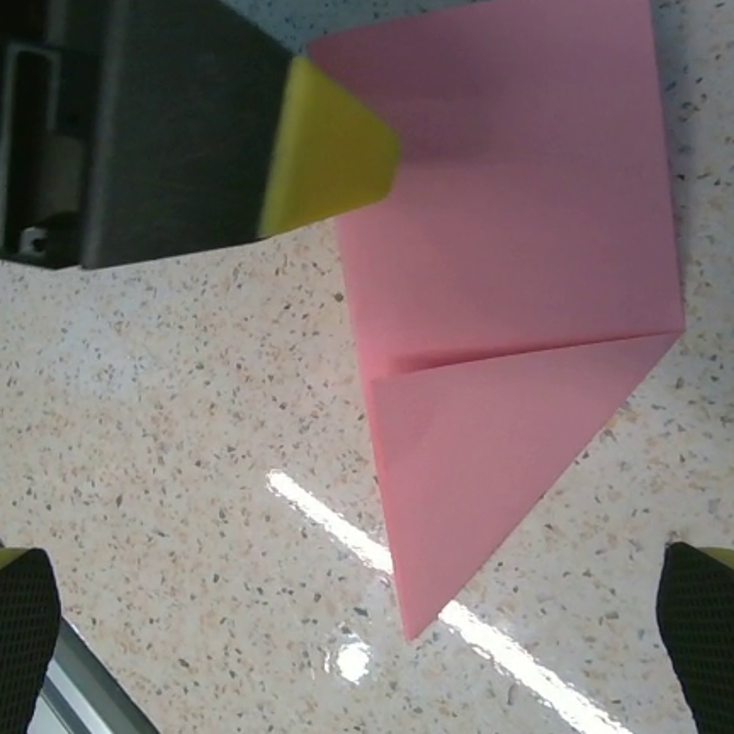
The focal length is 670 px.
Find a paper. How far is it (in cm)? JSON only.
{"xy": [513, 298], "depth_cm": 20.9}
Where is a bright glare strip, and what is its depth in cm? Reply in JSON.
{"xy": [485, 638], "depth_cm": 20.6}
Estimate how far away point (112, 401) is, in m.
0.301
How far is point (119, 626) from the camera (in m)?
0.283
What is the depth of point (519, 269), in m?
0.209
